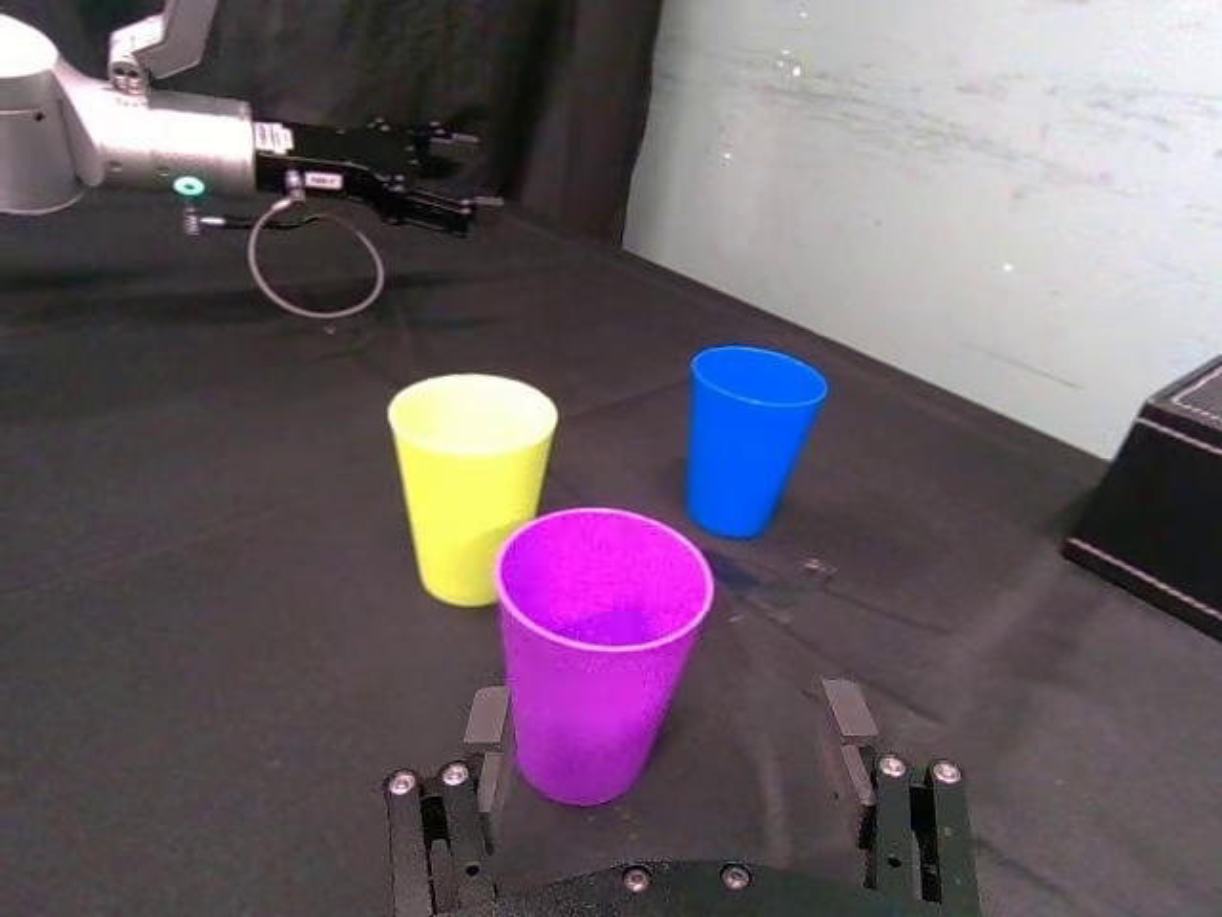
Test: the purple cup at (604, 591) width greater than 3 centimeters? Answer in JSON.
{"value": true}
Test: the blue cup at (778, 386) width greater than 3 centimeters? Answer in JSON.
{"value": true}
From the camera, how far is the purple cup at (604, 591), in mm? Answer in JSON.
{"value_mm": 258}
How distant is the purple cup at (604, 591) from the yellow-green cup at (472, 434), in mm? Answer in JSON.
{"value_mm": 103}
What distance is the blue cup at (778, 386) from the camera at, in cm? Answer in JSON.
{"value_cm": 38.3}
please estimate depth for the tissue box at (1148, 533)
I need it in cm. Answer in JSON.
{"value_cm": 36.5}
